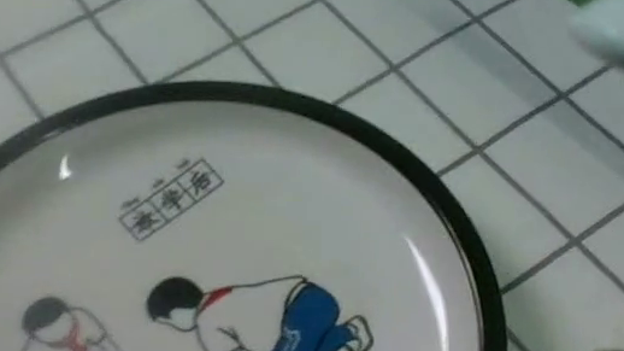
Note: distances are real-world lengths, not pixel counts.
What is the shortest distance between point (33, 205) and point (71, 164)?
0.019m

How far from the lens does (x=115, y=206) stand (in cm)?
37.5

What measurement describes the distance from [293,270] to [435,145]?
0.250ft

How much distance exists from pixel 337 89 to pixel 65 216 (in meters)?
0.112

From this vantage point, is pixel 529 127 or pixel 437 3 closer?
pixel 529 127

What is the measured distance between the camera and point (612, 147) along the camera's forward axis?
394 millimetres

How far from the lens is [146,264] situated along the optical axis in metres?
0.361

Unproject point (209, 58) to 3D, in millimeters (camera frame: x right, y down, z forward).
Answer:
(-40, -46, 424)

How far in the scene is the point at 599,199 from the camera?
0.380 m

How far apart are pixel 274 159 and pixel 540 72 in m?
0.110

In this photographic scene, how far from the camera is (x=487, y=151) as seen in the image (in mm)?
394

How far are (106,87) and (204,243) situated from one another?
0.086 meters

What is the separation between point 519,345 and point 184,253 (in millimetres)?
112

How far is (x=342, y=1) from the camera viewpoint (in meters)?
0.440

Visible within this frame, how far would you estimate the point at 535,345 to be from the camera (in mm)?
348

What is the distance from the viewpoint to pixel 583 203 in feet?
1.246

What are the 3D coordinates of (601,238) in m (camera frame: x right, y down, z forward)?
(0.097, 0.021, 0.371)

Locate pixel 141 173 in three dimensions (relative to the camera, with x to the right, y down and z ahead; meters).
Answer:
(-0.060, -0.001, 0.383)

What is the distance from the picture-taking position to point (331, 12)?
1.432 ft
